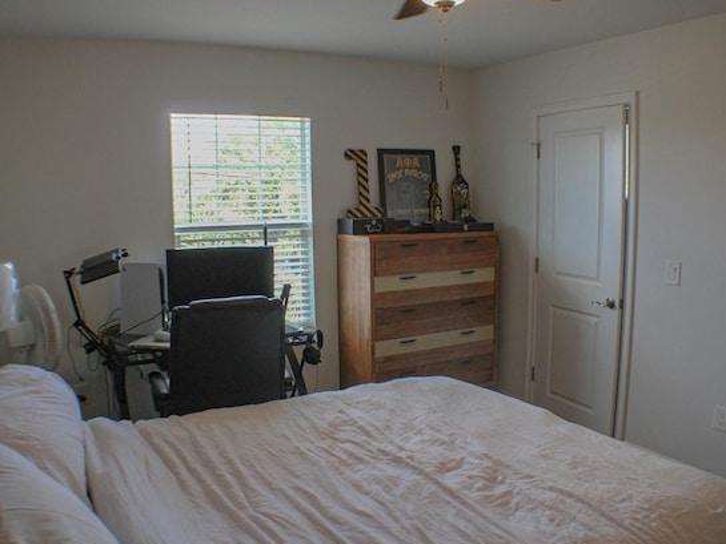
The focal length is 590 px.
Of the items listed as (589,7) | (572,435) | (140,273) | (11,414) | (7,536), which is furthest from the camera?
(140,273)

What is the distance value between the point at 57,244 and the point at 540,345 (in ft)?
10.1

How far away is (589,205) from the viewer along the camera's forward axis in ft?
11.8

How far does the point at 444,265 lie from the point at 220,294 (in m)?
1.46

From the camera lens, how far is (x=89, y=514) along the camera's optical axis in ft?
4.16

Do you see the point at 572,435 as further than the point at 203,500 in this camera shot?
Yes

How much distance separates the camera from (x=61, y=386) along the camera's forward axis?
1949 millimetres

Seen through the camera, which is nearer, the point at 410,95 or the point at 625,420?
the point at 625,420

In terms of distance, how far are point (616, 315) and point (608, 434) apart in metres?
0.72

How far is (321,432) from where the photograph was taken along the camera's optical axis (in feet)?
6.73

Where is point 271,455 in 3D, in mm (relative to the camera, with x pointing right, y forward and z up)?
(-292, 1877, -583)

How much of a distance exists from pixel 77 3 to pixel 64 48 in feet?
2.35

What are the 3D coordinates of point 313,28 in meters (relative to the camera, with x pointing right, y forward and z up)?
(-0.26, 3.18, 1.31)

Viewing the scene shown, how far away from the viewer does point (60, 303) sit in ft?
11.1

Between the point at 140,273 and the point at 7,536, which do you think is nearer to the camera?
the point at 7,536

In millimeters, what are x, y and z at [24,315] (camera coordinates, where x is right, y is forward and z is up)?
(-1650, 2883, -214)

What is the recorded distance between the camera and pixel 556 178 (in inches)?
150

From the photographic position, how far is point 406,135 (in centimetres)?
424

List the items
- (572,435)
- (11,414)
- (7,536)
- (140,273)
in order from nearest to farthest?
(7,536) → (11,414) → (572,435) → (140,273)

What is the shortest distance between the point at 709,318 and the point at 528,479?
191cm

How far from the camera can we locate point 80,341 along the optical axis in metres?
3.43

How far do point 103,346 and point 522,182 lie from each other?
9.31 feet

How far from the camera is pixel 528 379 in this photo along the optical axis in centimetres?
415
